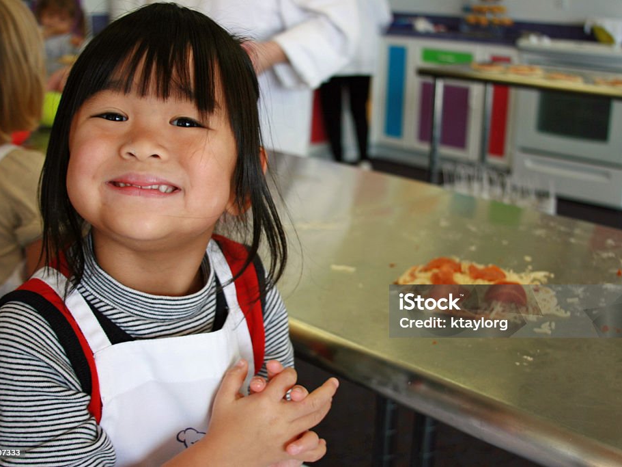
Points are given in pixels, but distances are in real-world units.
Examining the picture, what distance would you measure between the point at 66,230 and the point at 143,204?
0.18m

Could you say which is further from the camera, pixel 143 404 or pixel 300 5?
pixel 300 5

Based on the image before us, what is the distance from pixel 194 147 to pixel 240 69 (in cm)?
12

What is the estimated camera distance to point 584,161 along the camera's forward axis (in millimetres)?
4426

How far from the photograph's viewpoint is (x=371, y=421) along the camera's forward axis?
7.13ft

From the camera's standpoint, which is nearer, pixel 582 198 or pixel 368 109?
pixel 582 198

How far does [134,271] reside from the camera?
881 millimetres

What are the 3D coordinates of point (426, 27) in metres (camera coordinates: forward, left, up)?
(5.38, -0.79, 1.41)

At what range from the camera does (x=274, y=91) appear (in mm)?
1935

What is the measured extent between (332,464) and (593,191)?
120 inches

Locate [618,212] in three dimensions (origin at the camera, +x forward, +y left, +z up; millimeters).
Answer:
(4323, -1700, 113)

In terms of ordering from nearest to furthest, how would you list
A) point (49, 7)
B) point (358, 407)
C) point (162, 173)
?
1. point (162, 173)
2. point (358, 407)
3. point (49, 7)

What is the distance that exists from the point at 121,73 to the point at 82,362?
305mm

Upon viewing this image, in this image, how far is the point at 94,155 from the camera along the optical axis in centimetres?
80

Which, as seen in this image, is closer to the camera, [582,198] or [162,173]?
[162,173]

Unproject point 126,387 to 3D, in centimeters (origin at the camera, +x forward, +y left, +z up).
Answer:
(85, 20, -17)

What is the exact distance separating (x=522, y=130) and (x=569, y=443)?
4.13 metres

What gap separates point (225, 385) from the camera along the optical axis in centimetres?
87

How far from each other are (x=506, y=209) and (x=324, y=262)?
18.2 inches

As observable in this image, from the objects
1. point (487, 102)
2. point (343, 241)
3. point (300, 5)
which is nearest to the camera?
point (343, 241)

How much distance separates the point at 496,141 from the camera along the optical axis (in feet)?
16.2

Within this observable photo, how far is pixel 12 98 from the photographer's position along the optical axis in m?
1.40

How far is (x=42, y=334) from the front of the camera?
0.80 m
